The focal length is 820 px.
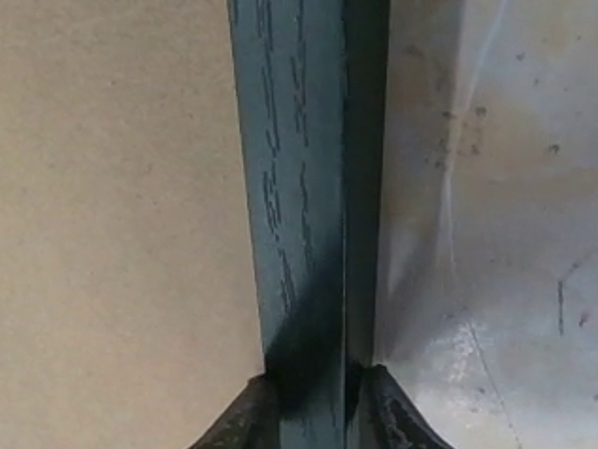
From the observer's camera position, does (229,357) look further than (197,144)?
Yes

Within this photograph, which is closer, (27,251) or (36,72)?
(36,72)

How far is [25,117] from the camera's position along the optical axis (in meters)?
0.139

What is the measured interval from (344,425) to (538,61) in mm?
72

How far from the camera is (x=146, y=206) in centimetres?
14.3

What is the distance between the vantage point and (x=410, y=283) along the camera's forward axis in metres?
0.132

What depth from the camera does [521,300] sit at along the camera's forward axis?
0.125 meters

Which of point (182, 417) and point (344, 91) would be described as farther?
point (182, 417)

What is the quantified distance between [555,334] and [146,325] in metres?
0.083

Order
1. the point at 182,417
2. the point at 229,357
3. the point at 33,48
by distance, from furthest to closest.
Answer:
the point at 182,417, the point at 229,357, the point at 33,48

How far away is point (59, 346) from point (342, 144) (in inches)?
4.35

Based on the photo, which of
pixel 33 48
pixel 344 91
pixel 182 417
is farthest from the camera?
pixel 182 417

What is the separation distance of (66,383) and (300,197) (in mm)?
113

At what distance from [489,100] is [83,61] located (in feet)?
0.200

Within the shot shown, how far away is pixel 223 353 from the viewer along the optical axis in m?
0.164

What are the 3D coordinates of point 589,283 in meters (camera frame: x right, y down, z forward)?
(0.043, 0.009, 0.118)

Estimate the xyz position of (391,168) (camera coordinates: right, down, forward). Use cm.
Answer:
(1.3, -0.8, 11.8)

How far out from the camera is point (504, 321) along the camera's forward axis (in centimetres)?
13.0

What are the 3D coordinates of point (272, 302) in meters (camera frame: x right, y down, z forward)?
(-0.004, 0.012, 0.129)

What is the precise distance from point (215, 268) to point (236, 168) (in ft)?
0.084

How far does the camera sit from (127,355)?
180mm

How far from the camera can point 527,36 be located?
97 mm

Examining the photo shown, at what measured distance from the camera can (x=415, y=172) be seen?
0.117 m
